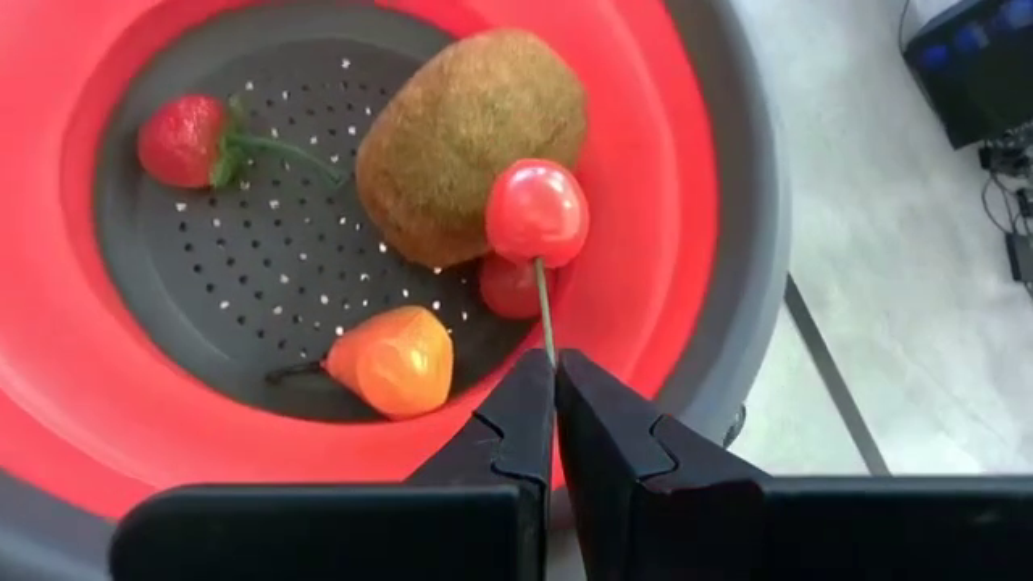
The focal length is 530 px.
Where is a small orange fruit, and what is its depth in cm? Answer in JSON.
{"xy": [396, 359], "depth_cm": 14.2}
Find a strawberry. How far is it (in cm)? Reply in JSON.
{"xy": [179, 137], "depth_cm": 14.1}
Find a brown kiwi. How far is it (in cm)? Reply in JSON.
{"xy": [460, 137], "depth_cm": 13.0}
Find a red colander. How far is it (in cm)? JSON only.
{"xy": [694, 192], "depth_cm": 14.8}
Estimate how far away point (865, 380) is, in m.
1.58
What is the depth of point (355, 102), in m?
0.17
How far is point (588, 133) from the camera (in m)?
0.16
